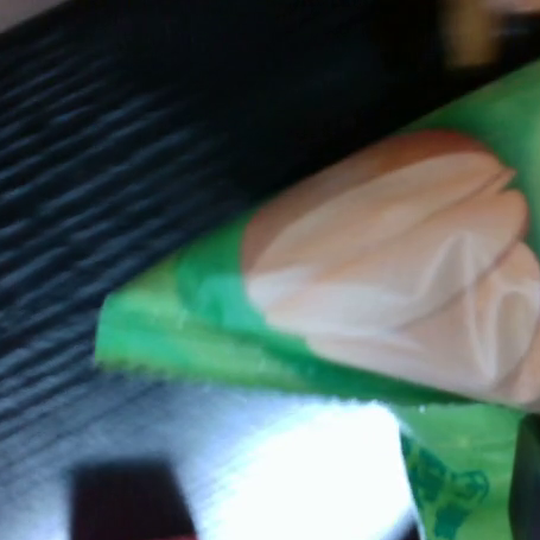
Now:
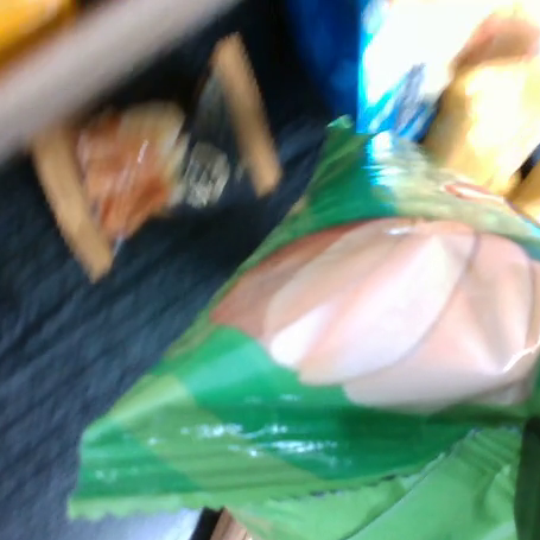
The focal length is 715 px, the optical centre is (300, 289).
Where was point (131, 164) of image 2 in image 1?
out of view
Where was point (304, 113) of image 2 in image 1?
out of view
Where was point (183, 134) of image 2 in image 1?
out of view
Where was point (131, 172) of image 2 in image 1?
out of view
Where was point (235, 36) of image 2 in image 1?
out of view
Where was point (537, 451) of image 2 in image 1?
on the gripper
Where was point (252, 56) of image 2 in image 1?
out of view
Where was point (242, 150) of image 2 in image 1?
out of view
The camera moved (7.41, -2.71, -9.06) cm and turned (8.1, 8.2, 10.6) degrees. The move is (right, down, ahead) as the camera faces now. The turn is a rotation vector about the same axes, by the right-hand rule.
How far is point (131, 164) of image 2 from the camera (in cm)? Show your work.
In image 1: out of view, so can't triangulate
Estimated depth: about 27.4 cm
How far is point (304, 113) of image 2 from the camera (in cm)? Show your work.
In image 1: out of view, so can't triangulate
Estimated depth: about 31.7 cm
